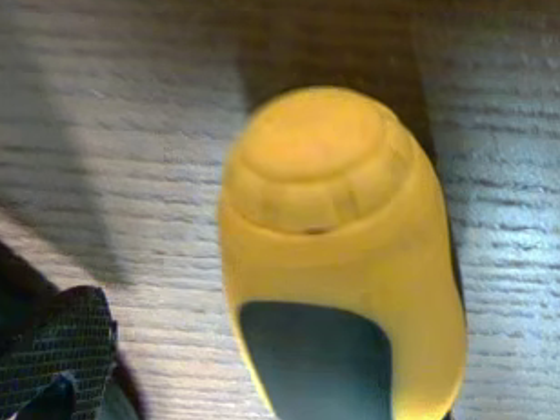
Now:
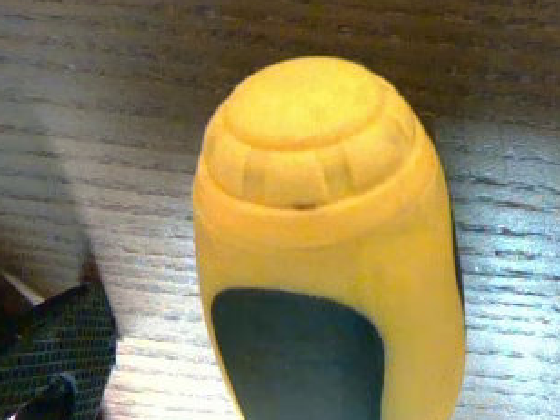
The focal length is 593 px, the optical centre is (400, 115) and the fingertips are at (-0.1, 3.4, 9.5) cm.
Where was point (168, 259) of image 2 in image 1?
[194, 259]
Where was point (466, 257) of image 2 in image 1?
[467, 250]
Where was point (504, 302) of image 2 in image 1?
[504, 289]
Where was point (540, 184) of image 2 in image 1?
[534, 184]
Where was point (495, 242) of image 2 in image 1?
[493, 236]
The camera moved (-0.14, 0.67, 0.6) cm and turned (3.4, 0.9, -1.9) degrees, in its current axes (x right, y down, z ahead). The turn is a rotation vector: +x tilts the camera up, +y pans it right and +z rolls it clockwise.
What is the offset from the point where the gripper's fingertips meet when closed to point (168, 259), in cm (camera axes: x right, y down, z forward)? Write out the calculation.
Same point in image 1: (194, 259)
Lens distortion: small
With the camera's turn undone = (194, 259) rotated by (-3.4, -0.9, 1.9) degrees = (175, 291)
Parallax in y = 291 - 259 = 32 px
Pixels from centre = 291 - 115 = 176 px
Depth = (focal length × move down - pixels from centre × move ahead) / parallax = (593 × 0.67 - 176 × 0.6) / 32 = (397.31 - 105.6) / 32 = 291.71 / 32 = 9.1 cm
Right of the camera = (x - centre x) × depth / focal length = (168 - 400) × 9.1 / 593 = -3.6 cm
Down from the camera = (y - centre y) × depth / focal length = (259 - 115) × 9.1 / 593 = 2.2 cm
From the fingertips = (right, down, depth) - fingertips = (-3.6, 2.2, 9.1) - (-0.1, 3.4, 9.5) = (-3.5, -1.2, -0.4) cm
Would the fingertips close on that exact spot? maybe
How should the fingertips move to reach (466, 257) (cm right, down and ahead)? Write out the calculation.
Same point in image 1: (467, 250)
Lens distortion: small
With the camera's turn undone = (467, 250) rotated by (-3.4, -0.9, 1.9) degrees = (453, 289)
Parallax in y = 289 - 257 = 32 px
Pixels from centre = 289 - 115 = 174 px
Depth = (focal length × move down - pixels from centre × move ahead) / parallax = (593 × 0.67 - 174 × 0.6) / 32 = (397.31 - 104.4) / 32 = 292.91 / 32 = 9.2 cm
Right of the camera = (x - centre x) × depth / focal length = (466 - 400) × 9.2 / 593 = 1.0 cm
Down from the camera = (y - centre y) × depth / focal length = (257 - 115) × 9.2 / 593 = 2.2 cm
From the fingertips = (right, down, depth) - fingertips = (1.0, 2.2, 9.2) - (-0.1, 3.4, 9.5) = (1.1, -1.2, -0.3) cm
Would the fingertips close on that exact spot? maybe
